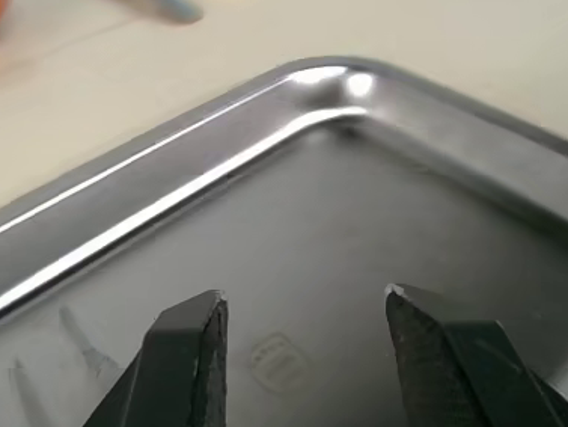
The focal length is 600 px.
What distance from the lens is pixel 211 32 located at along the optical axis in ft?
1.286

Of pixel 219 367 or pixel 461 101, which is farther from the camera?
pixel 461 101

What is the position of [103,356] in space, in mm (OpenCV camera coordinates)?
(-64, 50, 204)

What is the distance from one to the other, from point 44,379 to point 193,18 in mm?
283

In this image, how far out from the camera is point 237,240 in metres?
0.247

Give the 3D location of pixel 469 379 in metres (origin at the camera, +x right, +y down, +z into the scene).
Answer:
(0.022, 0.019, 0.069)

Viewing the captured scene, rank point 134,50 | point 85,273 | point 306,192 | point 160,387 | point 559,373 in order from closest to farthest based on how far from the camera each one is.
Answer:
point 160,387
point 559,373
point 85,273
point 306,192
point 134,50

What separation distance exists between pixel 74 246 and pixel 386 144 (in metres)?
0.155

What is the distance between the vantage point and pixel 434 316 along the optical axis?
8.1 cm

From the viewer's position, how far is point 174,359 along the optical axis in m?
0.071

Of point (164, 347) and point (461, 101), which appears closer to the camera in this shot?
point (164, 347)

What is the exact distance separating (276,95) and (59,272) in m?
0.131

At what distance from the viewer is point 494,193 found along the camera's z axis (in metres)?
0.264

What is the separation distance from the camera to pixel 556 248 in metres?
0.239

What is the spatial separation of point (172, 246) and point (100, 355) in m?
0.057

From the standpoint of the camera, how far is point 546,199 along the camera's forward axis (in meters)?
0.255

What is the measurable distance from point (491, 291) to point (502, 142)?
78 mm

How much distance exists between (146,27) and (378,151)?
20.0cm

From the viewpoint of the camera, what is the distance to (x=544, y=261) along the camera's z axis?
9.20 inches

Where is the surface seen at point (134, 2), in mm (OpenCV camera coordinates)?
(-108, -153, 433)

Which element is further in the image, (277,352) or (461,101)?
(461,101)

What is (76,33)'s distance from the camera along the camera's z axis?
1.312ft

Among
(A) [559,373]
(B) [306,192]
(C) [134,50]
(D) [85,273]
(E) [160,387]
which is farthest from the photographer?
(C) [134,50]
